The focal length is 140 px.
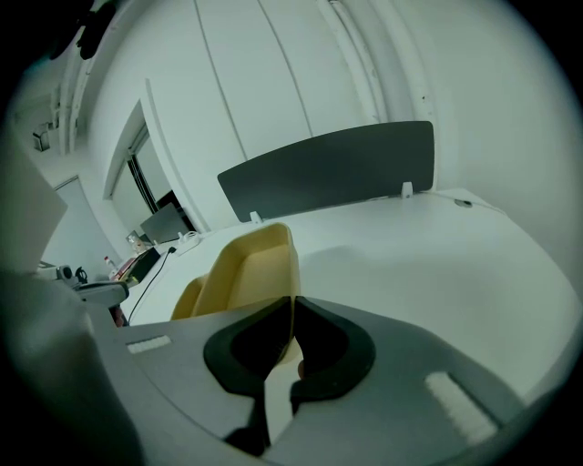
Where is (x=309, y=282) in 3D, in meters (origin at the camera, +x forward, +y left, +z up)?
(0.262, -0.033, -0.103)

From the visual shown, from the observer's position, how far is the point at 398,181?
1.242 ft

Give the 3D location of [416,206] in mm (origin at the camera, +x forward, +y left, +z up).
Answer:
(341, -389, 78)

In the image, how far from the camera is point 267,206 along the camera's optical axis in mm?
537

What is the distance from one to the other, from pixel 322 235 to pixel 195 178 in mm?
746

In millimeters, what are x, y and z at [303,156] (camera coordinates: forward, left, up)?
(403, -35, 238)

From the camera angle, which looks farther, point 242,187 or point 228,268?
point 242,187

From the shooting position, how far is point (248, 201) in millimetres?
541

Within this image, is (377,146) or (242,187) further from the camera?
(242,187)

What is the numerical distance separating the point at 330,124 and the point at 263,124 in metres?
0.262

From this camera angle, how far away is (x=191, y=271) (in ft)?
1.400

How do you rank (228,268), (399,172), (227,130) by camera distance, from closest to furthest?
1. (228,268)
2. (399,172)
3. (227,130)

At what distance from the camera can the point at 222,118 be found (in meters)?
0.465

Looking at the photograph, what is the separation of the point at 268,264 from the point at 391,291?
0.672 ft

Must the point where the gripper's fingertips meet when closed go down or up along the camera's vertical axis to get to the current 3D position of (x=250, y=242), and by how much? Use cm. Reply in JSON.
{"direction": "up", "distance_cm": 3.6}

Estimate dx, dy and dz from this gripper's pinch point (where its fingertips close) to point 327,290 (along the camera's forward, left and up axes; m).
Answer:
(0.128, -0.070, -0.056)

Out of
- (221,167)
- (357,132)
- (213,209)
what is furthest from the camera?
(213,209)

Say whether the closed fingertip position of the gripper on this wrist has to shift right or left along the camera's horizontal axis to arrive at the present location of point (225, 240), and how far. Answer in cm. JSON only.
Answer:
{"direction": "left", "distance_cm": 28.1}

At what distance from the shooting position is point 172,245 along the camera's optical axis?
0.779m

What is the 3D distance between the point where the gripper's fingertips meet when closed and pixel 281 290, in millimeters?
48

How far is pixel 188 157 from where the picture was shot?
58.0 cm

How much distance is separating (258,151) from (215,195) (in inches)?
13.63

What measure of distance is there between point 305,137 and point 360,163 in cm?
24.1

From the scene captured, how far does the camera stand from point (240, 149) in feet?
1.752

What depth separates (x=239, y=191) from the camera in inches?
20.51

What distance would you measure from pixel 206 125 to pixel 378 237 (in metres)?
0.818

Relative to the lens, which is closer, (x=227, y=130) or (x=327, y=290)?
(x=327, y=290)
